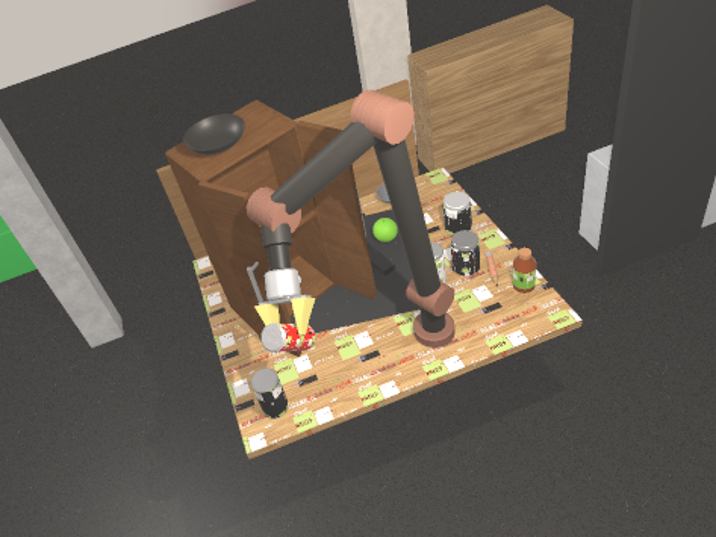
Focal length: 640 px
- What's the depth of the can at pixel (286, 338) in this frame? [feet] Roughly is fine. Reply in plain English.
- Close to 4 feet.
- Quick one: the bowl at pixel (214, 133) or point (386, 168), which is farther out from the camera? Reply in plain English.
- The bowl at pixel (214, 133) is further away.
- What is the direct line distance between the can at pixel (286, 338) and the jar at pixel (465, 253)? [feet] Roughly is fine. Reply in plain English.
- Estimated: 2 feet.
